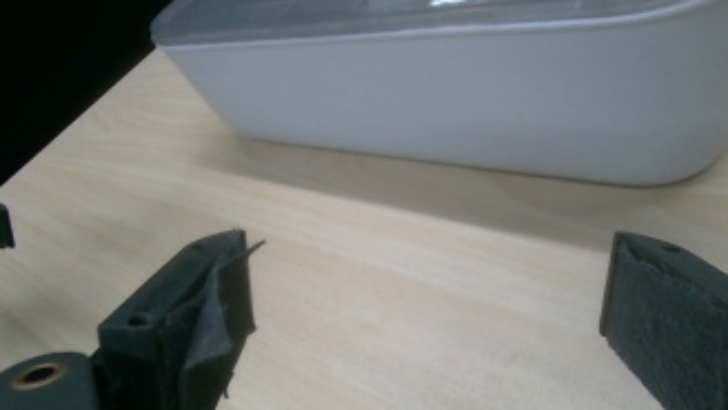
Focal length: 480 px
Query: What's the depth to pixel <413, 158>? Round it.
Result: Measured from the camera, pixel <413, 158> is 25 centimeters away.
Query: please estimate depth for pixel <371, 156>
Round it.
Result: The estimated depth of pixel <371, 156> from the camera is 27 centimeters.
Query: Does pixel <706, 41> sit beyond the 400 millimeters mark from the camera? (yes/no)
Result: No.
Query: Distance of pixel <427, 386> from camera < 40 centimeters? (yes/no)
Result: Yes.
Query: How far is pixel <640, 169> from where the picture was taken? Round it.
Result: Pixel <640, 169> is at a depth of 19 centimeters.
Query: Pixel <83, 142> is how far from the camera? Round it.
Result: Seen from the camera, pixel <83, 142> lies at a depth of 42 centimeters.
